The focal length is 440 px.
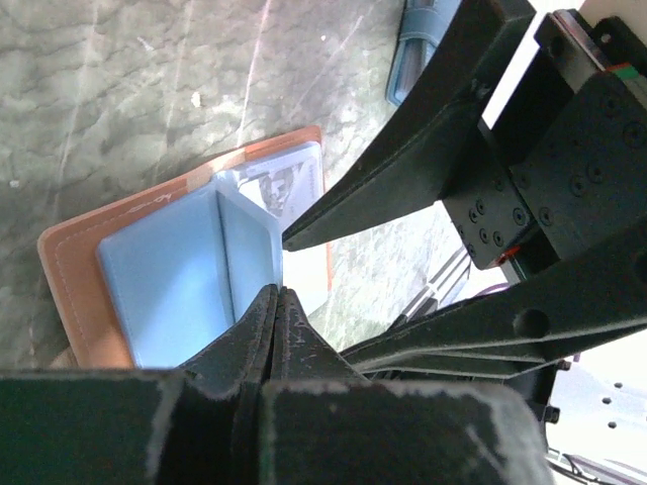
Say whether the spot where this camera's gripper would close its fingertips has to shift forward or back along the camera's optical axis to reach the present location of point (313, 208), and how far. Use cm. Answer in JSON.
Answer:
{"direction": "forward", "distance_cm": 2.8}

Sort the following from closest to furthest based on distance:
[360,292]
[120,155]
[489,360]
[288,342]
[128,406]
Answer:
[128,406] → [288,342] → [120,155] → [489,360] → [360,292]

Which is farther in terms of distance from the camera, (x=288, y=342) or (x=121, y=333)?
(x=121, y=333)

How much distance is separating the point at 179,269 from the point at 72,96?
0.071 m

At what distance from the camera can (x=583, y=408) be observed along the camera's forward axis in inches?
13.81

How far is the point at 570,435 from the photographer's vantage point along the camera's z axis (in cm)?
34.9

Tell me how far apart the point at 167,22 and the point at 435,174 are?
4.53 inches

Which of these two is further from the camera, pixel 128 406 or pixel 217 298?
pixel 217 298

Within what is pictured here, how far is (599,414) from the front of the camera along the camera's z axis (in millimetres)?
344

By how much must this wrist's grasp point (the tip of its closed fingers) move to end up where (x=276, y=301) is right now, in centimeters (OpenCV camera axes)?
(0.1, -0.1, -2.4)

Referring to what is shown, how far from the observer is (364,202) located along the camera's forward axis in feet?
0.575

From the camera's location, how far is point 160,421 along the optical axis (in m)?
0.032

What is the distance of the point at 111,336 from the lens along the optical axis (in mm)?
150

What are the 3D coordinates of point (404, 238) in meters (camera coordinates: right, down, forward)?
(0.076, -0.003, 0.415)

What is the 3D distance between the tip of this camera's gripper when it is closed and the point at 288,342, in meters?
0.056

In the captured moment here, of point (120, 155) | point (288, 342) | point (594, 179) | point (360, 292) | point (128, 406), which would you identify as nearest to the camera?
point (128, 406)

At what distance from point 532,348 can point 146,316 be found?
0.137 m

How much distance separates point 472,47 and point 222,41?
0.325 feet

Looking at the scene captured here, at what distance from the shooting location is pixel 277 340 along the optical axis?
0.313 ft

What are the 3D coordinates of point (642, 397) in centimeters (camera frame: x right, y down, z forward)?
(24.3, 11.9, 34.4)

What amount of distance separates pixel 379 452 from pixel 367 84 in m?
0.286

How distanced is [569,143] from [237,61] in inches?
5.15

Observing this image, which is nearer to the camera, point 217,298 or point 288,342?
point 288,342

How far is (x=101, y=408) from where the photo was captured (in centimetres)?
3.1

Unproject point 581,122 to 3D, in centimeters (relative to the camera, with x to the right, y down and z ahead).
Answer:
(7.1, -3.3, 12.3)

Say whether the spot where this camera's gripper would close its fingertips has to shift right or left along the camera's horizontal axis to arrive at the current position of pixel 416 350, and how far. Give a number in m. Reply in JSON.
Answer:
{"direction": "right", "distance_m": 0.045}

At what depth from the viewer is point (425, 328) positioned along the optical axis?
142 mm
